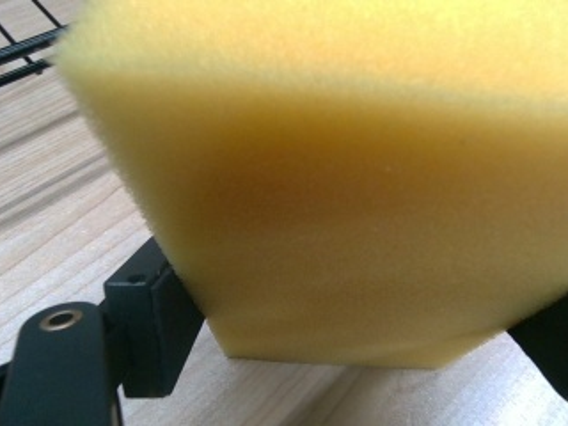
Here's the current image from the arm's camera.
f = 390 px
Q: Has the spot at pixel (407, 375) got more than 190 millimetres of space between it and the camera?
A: no
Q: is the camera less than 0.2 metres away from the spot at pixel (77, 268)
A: yes
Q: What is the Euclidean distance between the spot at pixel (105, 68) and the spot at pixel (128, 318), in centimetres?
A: ~5.1 centimetres
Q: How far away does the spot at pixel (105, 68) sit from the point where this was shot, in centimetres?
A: ~2.9 centimetres
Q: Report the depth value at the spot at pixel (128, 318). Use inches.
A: ~2.7 inches
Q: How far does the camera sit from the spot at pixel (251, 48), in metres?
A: ~0.029 metres
